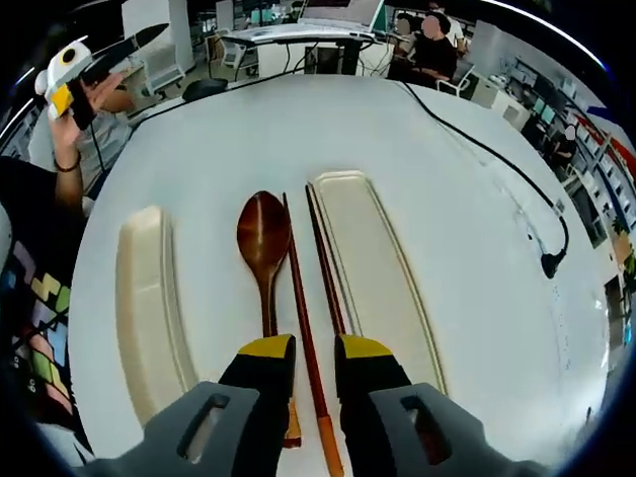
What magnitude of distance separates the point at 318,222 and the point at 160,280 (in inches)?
5.29

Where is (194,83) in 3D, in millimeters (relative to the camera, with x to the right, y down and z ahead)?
(-251, -318, 296)

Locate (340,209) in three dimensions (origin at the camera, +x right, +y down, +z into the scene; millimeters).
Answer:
(19, -24, 176)

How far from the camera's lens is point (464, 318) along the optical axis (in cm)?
13.2

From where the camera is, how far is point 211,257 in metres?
0.146

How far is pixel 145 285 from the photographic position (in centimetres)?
12.7

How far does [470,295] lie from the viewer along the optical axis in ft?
0.467

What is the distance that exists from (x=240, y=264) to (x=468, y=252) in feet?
0.645

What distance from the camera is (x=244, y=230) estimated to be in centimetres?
14.7

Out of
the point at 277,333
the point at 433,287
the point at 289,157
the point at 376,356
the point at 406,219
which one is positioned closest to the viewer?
the point at 376,356

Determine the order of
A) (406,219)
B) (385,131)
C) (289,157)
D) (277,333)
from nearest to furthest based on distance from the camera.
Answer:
(277,333), (406,219), (289,157), (385,131)

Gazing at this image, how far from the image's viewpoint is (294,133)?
0.234m

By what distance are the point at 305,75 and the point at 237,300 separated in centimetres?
47.3

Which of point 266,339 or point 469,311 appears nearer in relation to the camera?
point 266,339

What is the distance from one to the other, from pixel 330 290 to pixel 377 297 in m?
0.033

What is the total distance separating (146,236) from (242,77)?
8.638ft

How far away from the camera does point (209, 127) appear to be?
24.2 cm

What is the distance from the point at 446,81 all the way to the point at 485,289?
2.052 m

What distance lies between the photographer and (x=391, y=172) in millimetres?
208

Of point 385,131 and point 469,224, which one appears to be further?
point 385,131

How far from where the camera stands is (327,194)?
0.600ft

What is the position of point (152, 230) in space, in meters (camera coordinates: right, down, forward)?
(-0.150, -0.007, 0.152)

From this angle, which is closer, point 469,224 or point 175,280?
point 175,280
